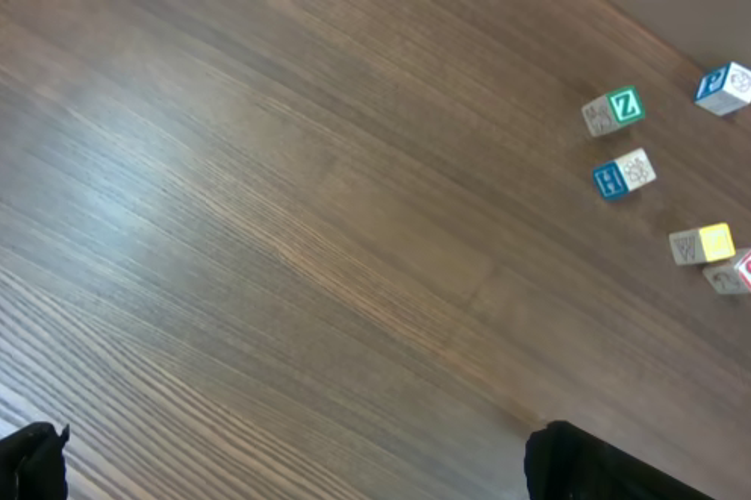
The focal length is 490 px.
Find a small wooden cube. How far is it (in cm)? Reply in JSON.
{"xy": [742, 275], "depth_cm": 42.5}
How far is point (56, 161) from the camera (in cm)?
38.6
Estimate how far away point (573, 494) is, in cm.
8.5
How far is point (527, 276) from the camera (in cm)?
43.0
